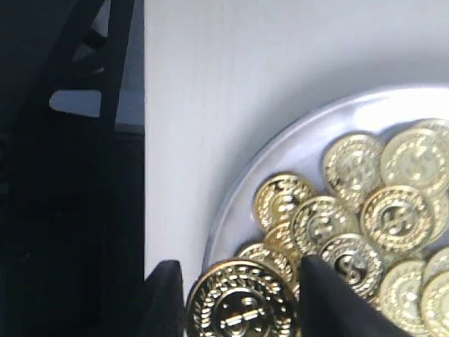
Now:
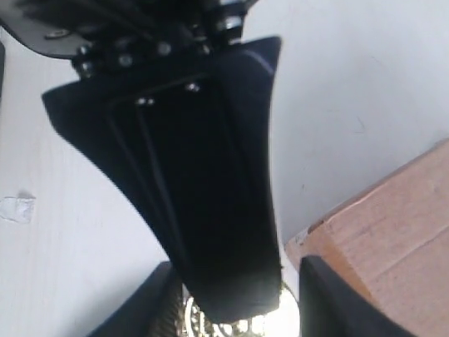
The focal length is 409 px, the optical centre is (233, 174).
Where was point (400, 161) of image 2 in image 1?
out of view
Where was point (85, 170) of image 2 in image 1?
out of view
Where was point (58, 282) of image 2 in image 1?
[235, 71]
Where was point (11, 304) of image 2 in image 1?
[182, 96]
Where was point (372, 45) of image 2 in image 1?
out of view
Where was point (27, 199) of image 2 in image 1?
out of view
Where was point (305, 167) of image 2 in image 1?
out of view
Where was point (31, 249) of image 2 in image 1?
[200, 30]
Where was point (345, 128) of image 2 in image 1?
out of view
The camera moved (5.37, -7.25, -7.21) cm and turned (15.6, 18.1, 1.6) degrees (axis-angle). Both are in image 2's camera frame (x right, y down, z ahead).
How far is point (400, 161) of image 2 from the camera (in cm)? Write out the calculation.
In image 1: out of view, so can't triangulate
Depth by eye: about 35.1 cm
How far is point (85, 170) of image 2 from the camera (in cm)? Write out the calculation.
In image 1: out of view, so can't triangulate
Depth by eye: about 33.2 cm
